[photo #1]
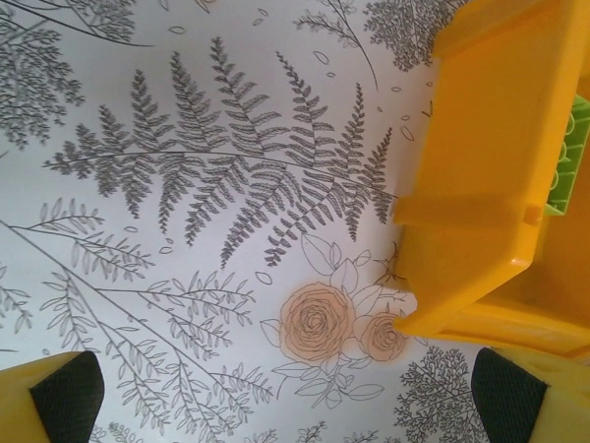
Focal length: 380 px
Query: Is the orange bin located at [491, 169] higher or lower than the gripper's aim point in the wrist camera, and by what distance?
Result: up 27 mm
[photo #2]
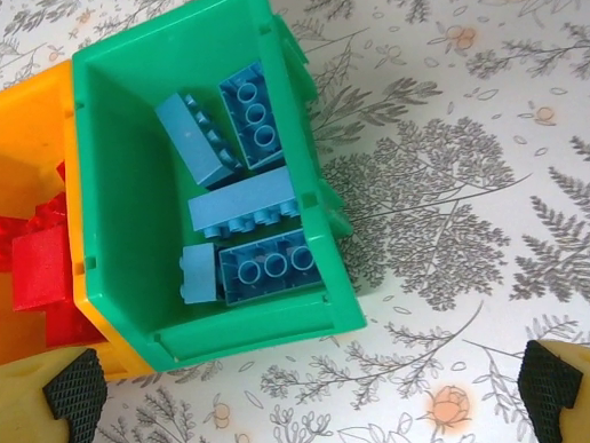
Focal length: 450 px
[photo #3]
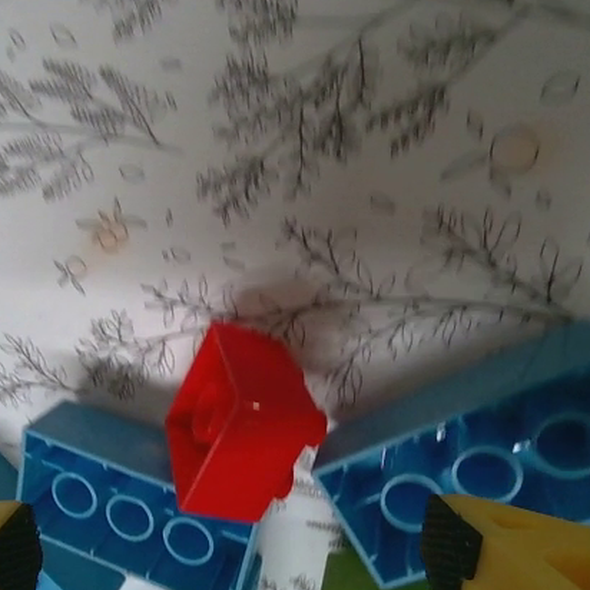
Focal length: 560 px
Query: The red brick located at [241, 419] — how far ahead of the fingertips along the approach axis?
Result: 21 mm
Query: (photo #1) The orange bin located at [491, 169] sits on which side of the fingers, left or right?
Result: right
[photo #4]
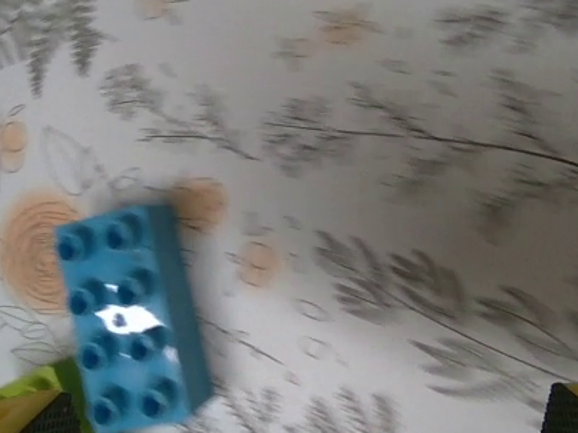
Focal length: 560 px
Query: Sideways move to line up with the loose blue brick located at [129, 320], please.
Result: left 51 mm
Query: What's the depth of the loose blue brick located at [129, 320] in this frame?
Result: 161 mm
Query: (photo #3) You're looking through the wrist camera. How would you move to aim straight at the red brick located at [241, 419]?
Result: right 3 mm, up 6 mm
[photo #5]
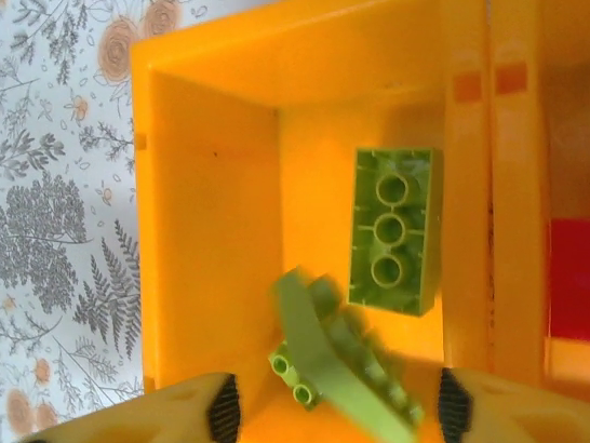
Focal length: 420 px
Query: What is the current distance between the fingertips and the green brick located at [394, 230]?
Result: 83 mm
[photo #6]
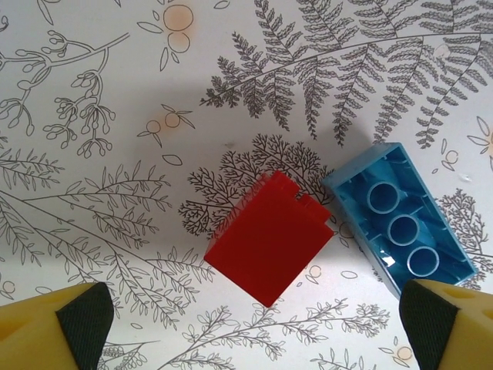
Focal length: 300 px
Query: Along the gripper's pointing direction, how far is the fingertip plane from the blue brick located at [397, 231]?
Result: 35 mm
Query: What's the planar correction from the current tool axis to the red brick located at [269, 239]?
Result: right 6 mm, up 7 mm
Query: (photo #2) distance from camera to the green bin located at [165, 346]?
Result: 234 mm
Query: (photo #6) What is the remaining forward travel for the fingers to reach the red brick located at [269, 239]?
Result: 19 mm
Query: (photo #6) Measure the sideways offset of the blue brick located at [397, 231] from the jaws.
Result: right 60 mm
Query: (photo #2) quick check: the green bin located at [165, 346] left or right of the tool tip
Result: left
